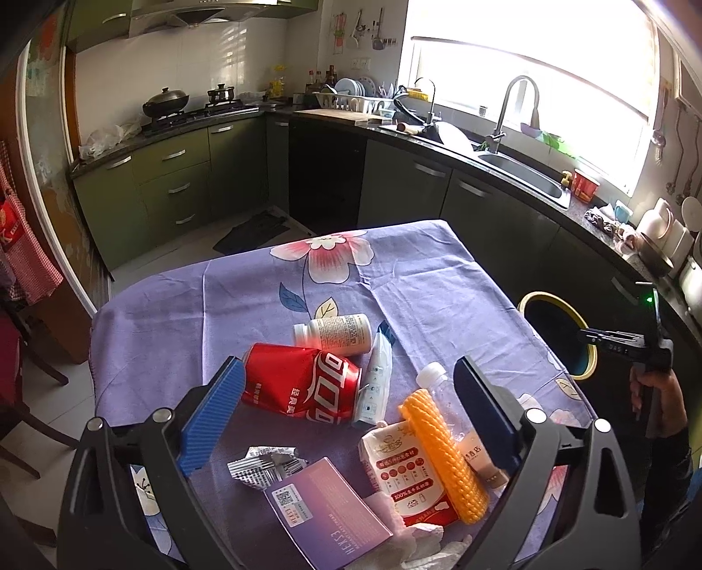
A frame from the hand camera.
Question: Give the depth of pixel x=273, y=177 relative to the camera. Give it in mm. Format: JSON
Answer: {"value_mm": 1676}

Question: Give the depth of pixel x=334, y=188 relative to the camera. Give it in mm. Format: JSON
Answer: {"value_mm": 1286}

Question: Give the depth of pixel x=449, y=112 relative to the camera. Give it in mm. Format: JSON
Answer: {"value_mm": 1143}

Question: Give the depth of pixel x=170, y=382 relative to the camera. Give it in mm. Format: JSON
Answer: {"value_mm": 251}

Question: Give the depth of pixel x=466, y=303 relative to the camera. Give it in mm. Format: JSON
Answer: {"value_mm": 393}

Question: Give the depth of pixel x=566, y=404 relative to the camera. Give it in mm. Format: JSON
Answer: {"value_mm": 263}

